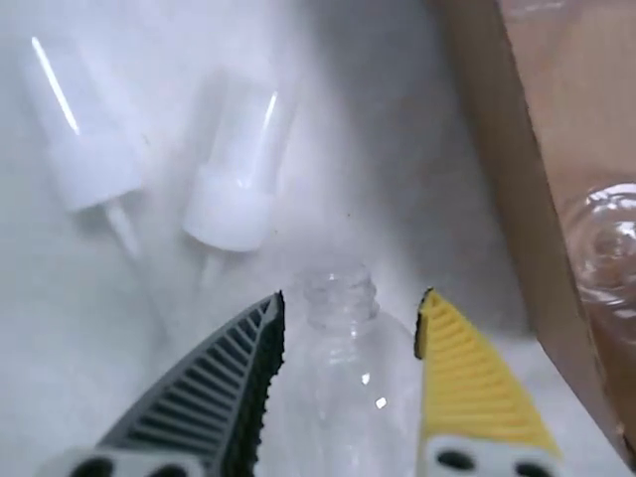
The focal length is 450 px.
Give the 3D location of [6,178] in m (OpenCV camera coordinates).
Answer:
(-0.098, -0.020, 0.140)

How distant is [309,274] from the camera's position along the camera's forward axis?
0.482 ft

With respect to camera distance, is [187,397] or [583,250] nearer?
[187,397]

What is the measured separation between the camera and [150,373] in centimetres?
16.6

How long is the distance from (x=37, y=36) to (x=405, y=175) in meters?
0.111

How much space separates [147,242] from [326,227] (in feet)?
0.192

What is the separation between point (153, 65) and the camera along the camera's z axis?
0.413ft

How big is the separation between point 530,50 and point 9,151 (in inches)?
6.12

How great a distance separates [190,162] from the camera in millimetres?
136

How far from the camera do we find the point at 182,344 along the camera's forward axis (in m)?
0.160

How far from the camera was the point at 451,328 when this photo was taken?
0.113 m

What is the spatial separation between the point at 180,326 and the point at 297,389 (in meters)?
0.048

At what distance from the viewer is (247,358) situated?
10.3 centimetres

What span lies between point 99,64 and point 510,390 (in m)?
0.132

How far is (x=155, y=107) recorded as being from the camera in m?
0.130

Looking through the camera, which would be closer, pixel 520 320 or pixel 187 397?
pixel 187 397

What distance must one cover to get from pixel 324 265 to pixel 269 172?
3.9cm

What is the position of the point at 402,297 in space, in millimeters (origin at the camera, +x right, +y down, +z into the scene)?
(28, 19, 149)

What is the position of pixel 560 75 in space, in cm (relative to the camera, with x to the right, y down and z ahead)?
(6.8, -4.7, 12.6)

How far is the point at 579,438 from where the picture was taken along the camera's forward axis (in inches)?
6.61
